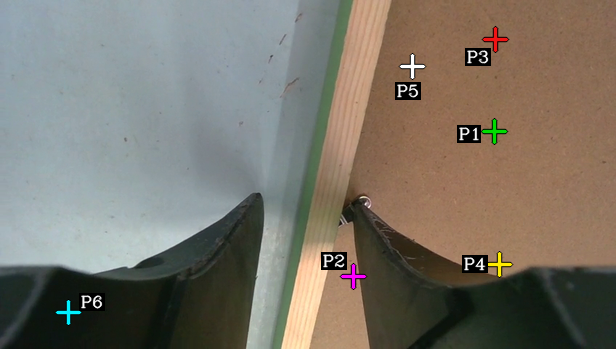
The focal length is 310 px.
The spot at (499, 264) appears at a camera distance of 190 millimeters.
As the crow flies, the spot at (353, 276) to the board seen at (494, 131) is 107 millimeters.
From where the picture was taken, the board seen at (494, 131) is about 161 millimeters away.
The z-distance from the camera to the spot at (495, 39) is 147 millimeters.
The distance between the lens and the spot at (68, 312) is 36 millimeters.
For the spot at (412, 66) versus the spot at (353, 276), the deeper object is the spot at (353, 276).
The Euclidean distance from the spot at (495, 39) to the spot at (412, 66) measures 43 millimeters.
